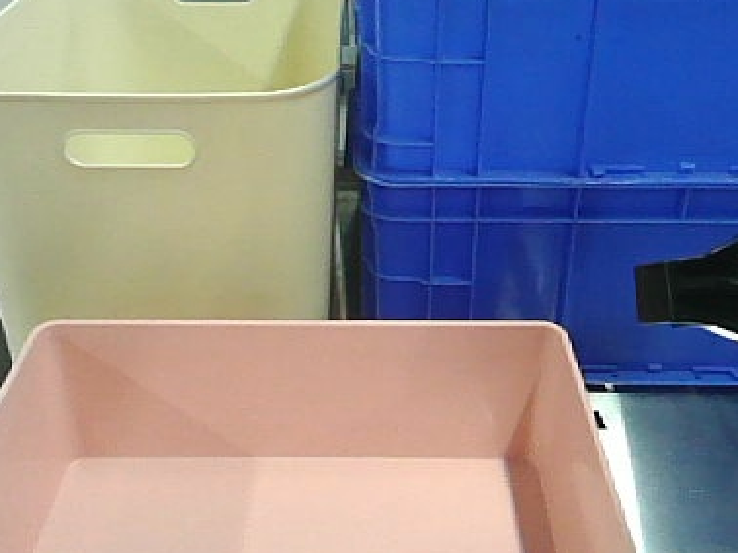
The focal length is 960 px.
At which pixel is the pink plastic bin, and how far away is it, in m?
(305, 497), 0.589 m
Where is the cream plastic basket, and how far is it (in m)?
(133, 141), 0.947 m
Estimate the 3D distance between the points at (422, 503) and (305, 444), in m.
0.084
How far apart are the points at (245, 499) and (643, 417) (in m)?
0.279
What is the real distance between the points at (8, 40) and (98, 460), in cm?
32.1
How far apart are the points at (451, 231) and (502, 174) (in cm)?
5.5
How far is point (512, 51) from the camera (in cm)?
58.1
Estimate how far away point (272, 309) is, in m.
0.639
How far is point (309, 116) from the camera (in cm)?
58.6
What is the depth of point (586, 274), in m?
0.650
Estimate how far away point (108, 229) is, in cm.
60.7
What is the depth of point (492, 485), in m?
0.601
